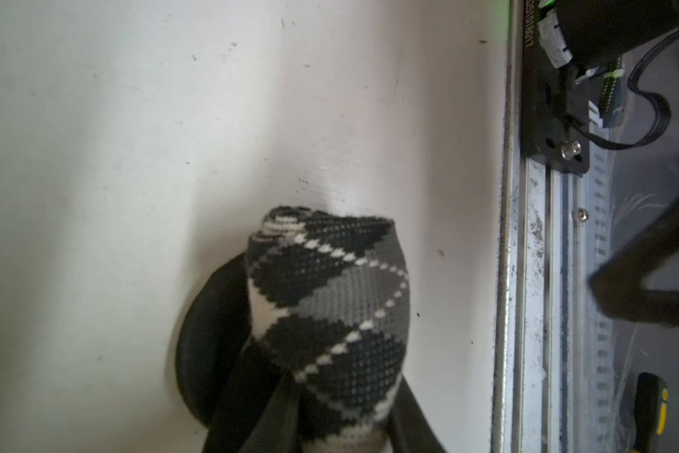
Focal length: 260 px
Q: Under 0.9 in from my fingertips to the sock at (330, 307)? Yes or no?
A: no
